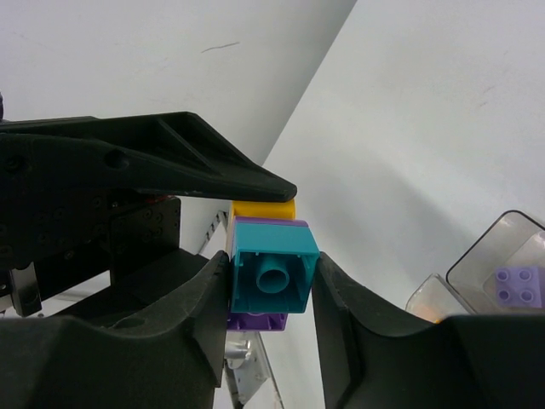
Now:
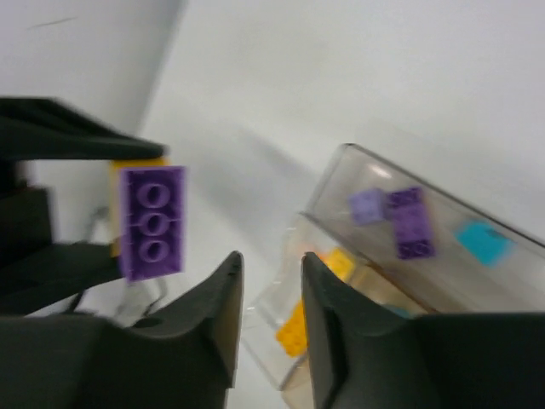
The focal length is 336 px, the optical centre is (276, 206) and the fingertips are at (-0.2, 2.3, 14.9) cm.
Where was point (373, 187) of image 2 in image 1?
[535, 266]
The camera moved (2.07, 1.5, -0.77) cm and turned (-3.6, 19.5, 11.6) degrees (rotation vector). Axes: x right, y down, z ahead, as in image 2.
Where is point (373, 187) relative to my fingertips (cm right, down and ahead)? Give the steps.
Same point in image 1: (535, 266)
Lens distortion: too large to triangulate
Estimated depth: about 32.0 cm
Right of the camera = (x - centre x) * depth / focal length = (373 - 276) * 32.0 / 336 = 9.2 cm
Down from the camera = (y - centre y) * depth / focal length = (187 - 206) * 32.0 / 336 = -1.8 cm
Offset = (right, down, depth) - fingertips = (9.2, -1.8, 32.0) - (-0.2, 2.3, 14.9) = (9.4, -4.1, 17.1) cm
Is that point where the fingertips would close? no
